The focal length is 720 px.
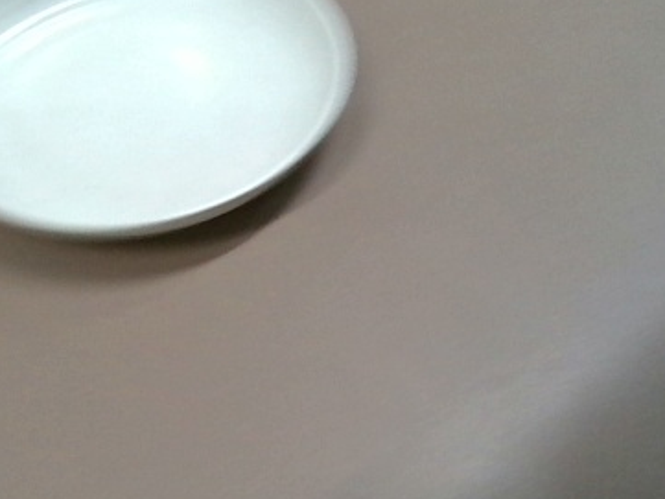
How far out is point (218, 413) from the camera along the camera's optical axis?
0.248 m

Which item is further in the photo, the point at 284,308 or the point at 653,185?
the point at 653,185

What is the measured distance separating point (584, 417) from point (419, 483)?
6.5 cm

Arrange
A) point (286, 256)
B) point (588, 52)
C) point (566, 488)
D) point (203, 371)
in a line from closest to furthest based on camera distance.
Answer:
point (566, 488) → point (203, 371) → point (286, 256) → point (588, 52)

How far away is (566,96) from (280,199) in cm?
15.1

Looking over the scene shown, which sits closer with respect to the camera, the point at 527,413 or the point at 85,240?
the point at 527,413

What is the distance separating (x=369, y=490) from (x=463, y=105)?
0.197 m

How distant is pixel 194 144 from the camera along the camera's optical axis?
12.71 inches

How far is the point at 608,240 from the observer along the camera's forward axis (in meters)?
0.305

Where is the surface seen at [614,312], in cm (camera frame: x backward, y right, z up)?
(-28.3, 10.7, -2.5)

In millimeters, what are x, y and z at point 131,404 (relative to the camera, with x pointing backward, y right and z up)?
(-248, -72, -56)

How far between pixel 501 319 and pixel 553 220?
58 millimetres

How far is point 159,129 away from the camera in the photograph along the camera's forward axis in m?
0.328

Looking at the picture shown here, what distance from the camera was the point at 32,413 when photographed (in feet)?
0.800

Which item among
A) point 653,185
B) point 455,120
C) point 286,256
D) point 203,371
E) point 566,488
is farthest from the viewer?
point 455,120

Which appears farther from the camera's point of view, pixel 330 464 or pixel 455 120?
pixel 455 120

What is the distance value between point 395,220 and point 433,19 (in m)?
0.143

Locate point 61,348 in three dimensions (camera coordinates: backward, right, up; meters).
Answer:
(-0.261, -0.103, -0.038)

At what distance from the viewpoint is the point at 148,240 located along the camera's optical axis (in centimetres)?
29.5

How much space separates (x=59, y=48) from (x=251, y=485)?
0.244m

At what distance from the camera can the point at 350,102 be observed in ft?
1.158

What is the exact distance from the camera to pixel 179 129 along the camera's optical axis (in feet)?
1.077

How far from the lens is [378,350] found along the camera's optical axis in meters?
0.267
